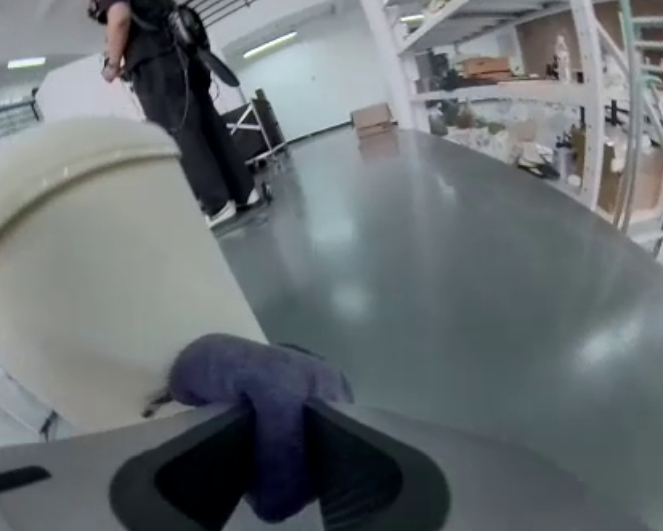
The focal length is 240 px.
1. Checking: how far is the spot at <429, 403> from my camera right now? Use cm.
approx. 29.8 cm
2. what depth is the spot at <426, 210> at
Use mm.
approx. 756 mm
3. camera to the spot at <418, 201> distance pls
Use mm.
approx. 830 mm
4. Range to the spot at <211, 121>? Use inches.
approx. 42.9 in
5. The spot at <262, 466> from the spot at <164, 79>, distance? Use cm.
approx. 144.7 cm
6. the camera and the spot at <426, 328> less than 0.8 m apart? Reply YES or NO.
YES
